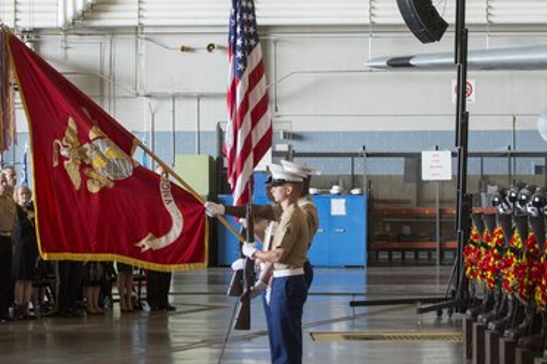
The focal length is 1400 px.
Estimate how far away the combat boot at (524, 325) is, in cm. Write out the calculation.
Endpoints: (507, 337), (537, 310)
True size ≈ 29.5 cm
Size in the image = √((537 - 507)² + (337 - 310)²) = 40 px
Depth = focal length · true size / size in the image = 1400 · 29.5 / 40 = 1032.5 cm
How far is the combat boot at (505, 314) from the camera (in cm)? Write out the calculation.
Endpoints: (515, 300), (499, 332)
True size ≈ 28.5 cm
Size in the image = √((515 - 499)² + (332 - 300)²) = 36 px
Depth = focal length · true size / size in the image = 1400 · 28.5 / 36 = 1108.3 cm
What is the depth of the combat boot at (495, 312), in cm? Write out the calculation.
Endpoints: (477, 310), (513, 310)
True size ≈ 29.9 cm
Size in the image = 513 - 477 = 36 px
Depth = focal length · true size / size in the image = 1400 · 29.9 / 36 = 1162.8 cm
